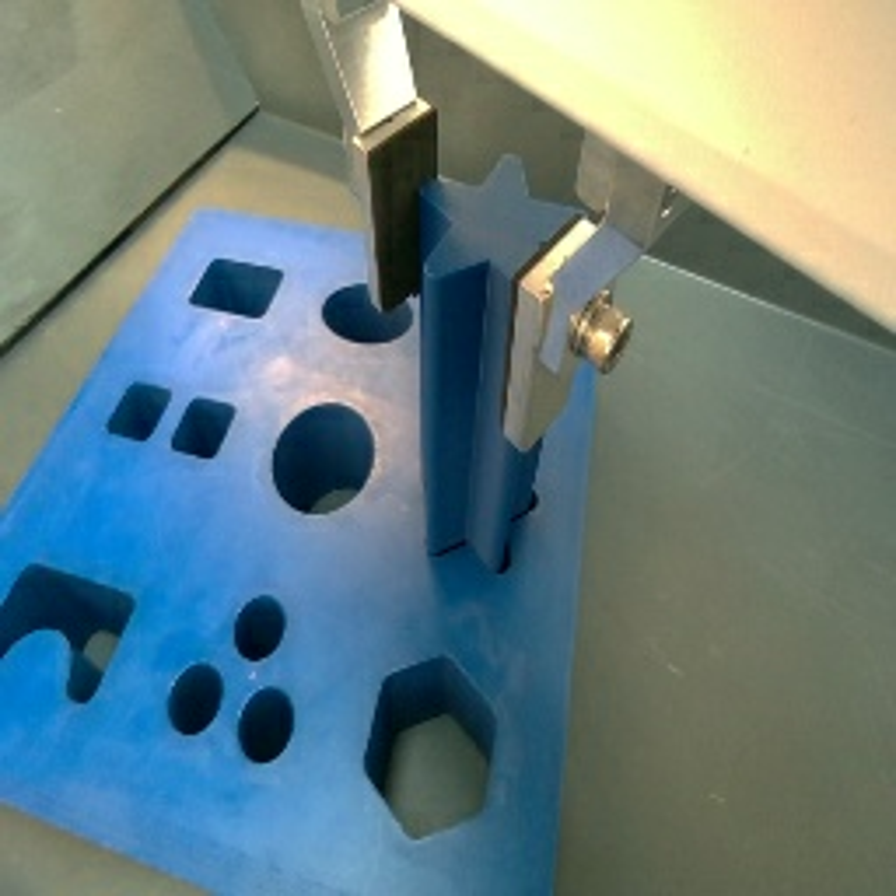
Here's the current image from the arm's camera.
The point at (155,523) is 0.05 metres above the table.
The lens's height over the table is 0.23 metres.
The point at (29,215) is 0.03 metres above the table.
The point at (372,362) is 0.05 metres above the table.
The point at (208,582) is 0.05 metres above the table.
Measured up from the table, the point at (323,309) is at 0.05 metres.
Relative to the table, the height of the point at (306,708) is 0.05 metres.
